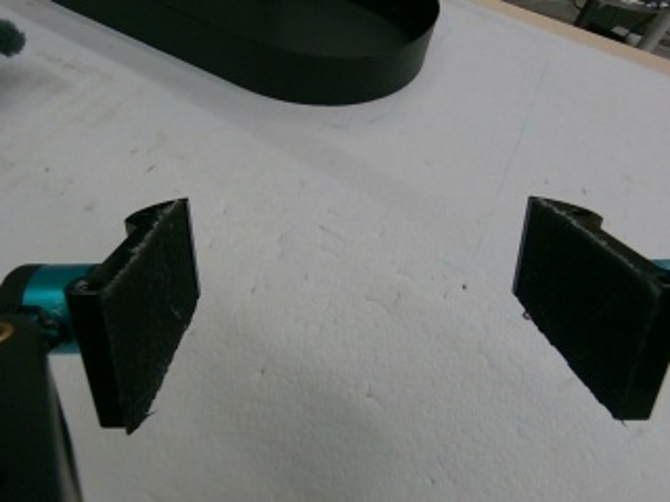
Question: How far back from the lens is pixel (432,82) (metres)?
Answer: About 0.280 metres.

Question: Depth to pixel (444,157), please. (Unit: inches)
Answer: About 9.4 inches.

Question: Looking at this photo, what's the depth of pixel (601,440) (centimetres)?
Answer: About 16.0 centimetres.

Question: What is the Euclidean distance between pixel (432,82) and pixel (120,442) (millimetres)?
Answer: About 250 millimetres.

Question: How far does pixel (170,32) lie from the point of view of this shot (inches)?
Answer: About 9.8 inches.

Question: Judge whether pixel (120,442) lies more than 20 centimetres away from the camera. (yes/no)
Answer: No.

